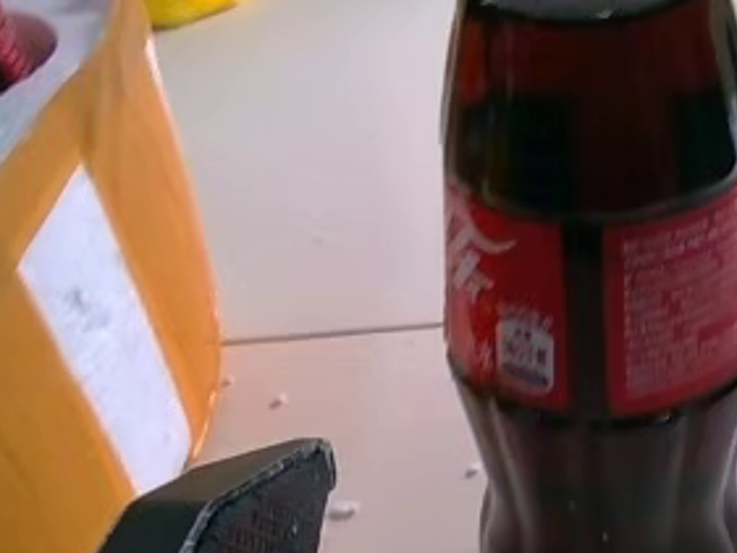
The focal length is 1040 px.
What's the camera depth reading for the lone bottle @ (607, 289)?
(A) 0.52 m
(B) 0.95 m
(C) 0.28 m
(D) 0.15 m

(D) 0.15 m

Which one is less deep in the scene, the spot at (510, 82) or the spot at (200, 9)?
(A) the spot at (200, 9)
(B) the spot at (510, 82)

(B) the spot at (510, 82)

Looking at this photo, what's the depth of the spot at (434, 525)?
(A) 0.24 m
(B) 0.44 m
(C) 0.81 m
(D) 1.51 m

(A) 0.24 m

